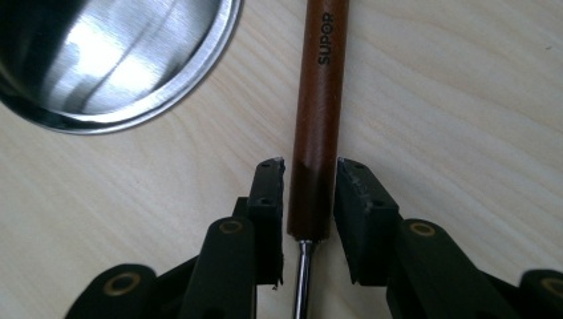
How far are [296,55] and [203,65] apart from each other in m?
0.044

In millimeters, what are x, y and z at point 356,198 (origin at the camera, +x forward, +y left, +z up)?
(78, -21, -10)

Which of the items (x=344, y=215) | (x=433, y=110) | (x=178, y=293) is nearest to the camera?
(x=178, y=293)

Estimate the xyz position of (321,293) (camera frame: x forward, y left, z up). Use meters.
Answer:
(0.124, -0.018, -0.057)

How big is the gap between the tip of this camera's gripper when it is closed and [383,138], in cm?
4.3

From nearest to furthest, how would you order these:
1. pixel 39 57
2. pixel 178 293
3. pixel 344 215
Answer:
1. pixel 178 293
2. pixel 344 215
3. pixel 39 57

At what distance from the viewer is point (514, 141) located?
121mm

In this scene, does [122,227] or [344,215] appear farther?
[122,227]

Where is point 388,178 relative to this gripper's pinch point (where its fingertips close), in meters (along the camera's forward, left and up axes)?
(0.013, -0.038, 0.000)

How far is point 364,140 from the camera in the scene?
0.420 ft

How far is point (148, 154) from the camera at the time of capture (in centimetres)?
13.8

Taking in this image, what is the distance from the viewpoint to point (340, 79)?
0.326 ft

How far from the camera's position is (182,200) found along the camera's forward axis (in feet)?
0.439

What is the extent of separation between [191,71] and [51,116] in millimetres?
76

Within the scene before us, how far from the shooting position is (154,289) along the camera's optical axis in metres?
0.056

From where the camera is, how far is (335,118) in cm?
9.8

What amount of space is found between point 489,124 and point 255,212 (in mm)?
112

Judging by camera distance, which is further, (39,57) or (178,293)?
(39,57)

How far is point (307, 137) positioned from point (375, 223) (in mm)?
37

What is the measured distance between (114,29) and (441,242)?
166 mm

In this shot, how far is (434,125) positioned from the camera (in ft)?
0.411

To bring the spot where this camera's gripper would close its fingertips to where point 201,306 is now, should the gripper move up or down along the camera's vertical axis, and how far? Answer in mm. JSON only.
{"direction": "down", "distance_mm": 16}

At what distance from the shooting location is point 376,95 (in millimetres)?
129

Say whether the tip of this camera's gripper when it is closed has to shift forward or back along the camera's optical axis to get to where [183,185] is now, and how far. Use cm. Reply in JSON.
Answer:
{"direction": "forward", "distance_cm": 2.2}

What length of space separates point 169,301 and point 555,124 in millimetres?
157

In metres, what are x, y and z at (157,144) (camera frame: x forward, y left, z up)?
(0.138, 0.059, 0.008)
